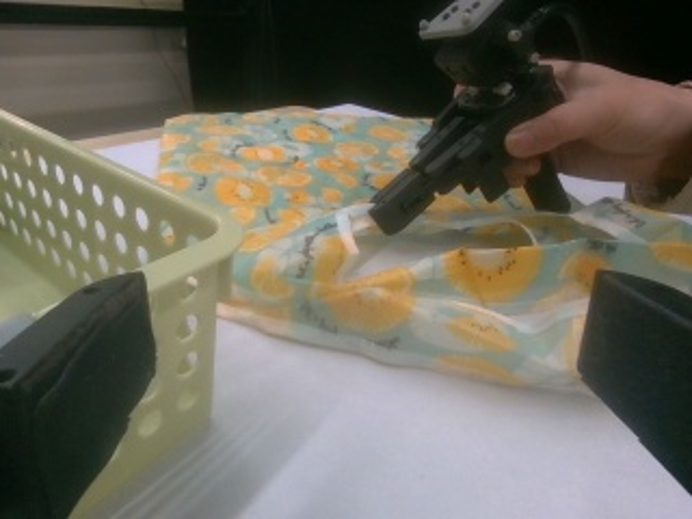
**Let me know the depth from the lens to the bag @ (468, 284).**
Roughly 22.2 cm.

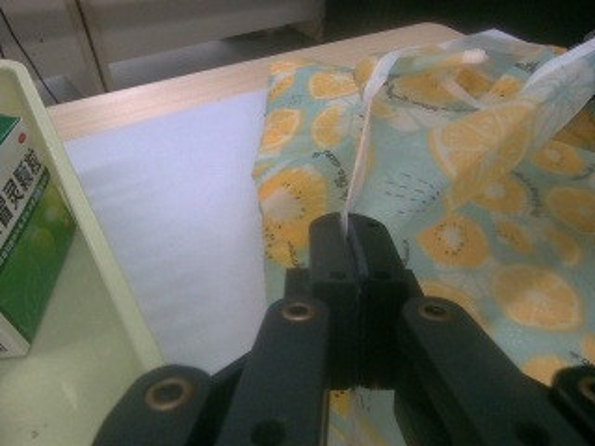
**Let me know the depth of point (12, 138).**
Roughly 18.7 cm.

